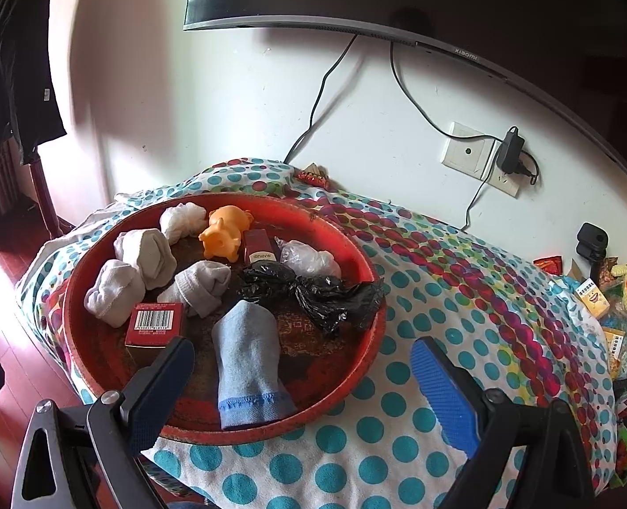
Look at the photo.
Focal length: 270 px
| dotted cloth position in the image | (392, 409) |
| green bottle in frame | 0. |
